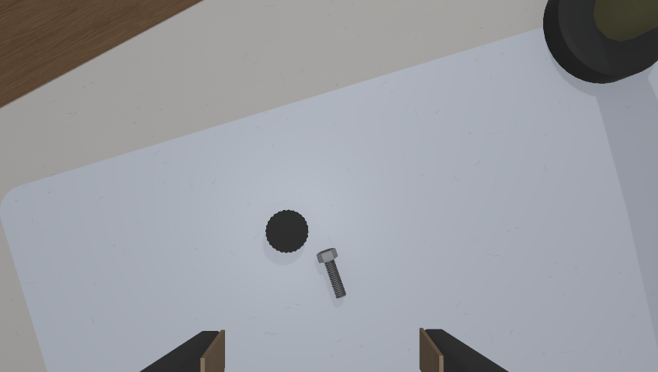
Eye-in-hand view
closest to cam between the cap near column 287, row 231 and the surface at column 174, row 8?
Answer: That would be the cap near column 287, row 231.
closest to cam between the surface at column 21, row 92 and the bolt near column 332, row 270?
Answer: That would be the bolt near column 332, row 270.
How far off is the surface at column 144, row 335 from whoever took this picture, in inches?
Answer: The depth is 10.1 inches.
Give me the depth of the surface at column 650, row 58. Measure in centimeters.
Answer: Estimated at 27.0 centimeters.
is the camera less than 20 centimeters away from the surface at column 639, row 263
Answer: no
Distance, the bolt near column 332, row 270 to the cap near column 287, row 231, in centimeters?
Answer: Roughly 4.2 centimeters in a straight line.
